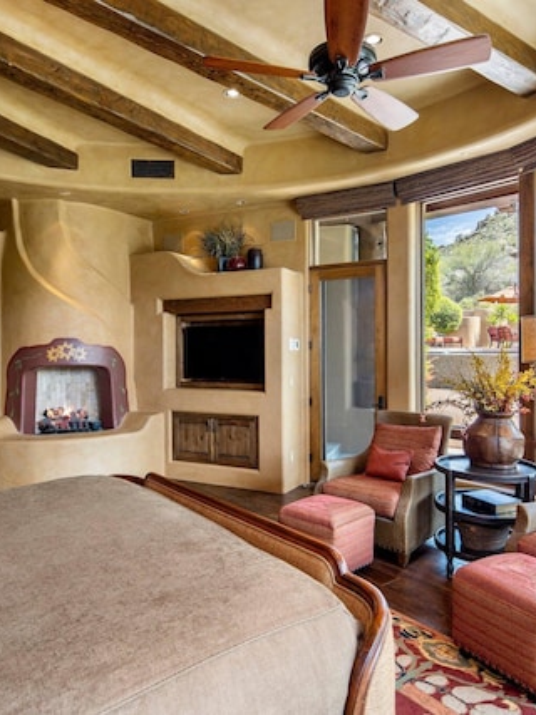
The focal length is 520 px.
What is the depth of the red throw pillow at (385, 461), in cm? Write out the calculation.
Edges: (366, 458), (409, 468)
Physical size ≈ 32.3 cm
Size in pixels = √((409 − 366)² + (468 − 458)²) = 44 px
Distance from the camera = focal length × physical size / size in pixels = 520 × 32.3 / 44 = 381.7 cm
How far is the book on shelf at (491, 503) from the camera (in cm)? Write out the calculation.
Edges: (462, 496), (517, 507)
Physical size ≈ 37.7 cm
Size in pixels = √((517 − 462)² + (507 − 496)²) = 56 px
Distance from the camera = focal length × physical size / size in pixels = 520 × 37.7 / 56 = 350.1 cm
